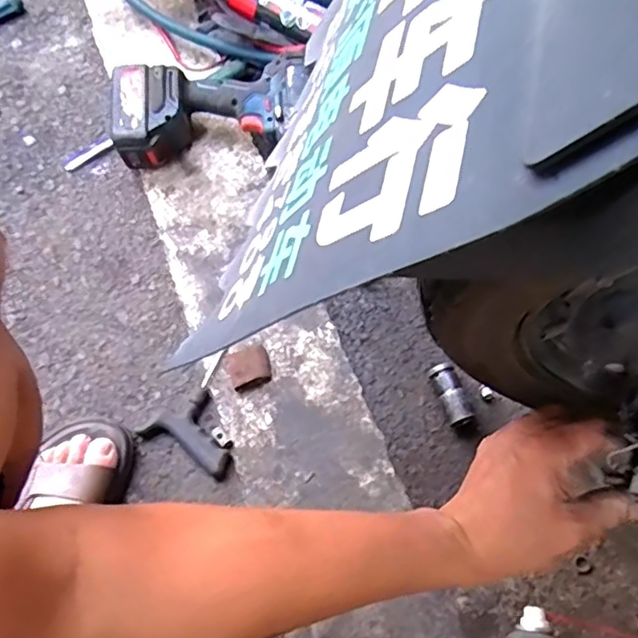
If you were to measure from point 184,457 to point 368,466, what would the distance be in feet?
0.62

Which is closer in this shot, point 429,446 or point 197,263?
point 429,446

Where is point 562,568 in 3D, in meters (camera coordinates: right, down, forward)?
(0.227, 0.233, 0.553)

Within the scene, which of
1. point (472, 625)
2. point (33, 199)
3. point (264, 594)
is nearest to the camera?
point (264, 594)

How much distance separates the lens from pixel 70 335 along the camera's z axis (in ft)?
2.19

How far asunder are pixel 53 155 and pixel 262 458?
478 mm

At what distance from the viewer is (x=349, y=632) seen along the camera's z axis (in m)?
0.54

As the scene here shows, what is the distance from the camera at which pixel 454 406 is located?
0.59m

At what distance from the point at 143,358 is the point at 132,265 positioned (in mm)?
118

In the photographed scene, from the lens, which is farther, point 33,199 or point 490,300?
point 33,199

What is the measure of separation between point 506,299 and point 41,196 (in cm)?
63.3

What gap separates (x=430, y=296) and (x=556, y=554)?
0.17 m

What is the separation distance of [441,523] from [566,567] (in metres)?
0.26

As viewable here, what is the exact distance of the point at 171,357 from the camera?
2.151 feet

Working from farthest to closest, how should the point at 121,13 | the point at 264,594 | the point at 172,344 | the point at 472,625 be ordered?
the point at 121,13, the point at 172,344, the point at 472,625, the point at 264,594

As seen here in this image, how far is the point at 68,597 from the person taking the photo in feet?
0.87

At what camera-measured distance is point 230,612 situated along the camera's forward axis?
0.30 meters

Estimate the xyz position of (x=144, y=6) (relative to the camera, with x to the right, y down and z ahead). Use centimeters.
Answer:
(-24.9, -44.6, 84.7)

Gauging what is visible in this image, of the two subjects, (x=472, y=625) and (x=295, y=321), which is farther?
(x=295, y=321)

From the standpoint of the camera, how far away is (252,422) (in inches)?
24.40

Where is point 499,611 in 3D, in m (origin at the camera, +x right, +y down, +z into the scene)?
(0.165, 0.267, 0.542)

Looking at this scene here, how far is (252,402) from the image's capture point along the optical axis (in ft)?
2.06

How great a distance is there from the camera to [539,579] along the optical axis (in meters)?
0.55
